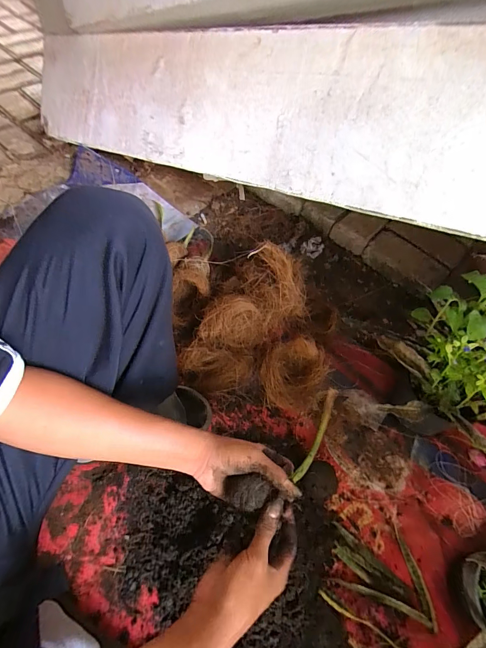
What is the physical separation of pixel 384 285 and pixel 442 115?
44.9cm

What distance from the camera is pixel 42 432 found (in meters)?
0.32

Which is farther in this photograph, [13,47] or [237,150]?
[13,47]

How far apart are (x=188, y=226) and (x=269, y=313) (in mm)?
417

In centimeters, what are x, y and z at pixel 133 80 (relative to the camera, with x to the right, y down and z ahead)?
(-24.8, -55.1, 75.1)

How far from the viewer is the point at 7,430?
316 mm

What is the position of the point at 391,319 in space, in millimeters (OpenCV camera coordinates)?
(375, -11, 825)

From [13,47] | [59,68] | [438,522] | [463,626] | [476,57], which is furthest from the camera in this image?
[13,47]

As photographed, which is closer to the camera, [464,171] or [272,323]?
[464,171]

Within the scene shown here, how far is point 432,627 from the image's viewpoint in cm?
49.9

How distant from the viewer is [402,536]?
568 millimetres

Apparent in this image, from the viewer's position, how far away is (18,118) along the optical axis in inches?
44.05

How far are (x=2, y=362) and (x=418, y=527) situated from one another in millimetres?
678

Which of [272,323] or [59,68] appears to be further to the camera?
[59,68]

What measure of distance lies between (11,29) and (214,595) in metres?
2.14

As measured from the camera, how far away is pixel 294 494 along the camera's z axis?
35.3cm

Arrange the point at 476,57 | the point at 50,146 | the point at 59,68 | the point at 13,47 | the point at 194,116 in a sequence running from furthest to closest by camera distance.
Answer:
the point at 13,47
the point at 50,146
the point at 59,68
the point at 194,116
the point at 476,57

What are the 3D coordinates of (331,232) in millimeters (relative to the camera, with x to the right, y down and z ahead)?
(248, -257, 921)

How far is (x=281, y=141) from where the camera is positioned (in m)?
0.61

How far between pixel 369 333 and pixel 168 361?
0.51 metres

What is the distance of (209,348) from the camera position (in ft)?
2.07

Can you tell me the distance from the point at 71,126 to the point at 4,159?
27.5 centimetres

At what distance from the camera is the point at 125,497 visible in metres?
0.56
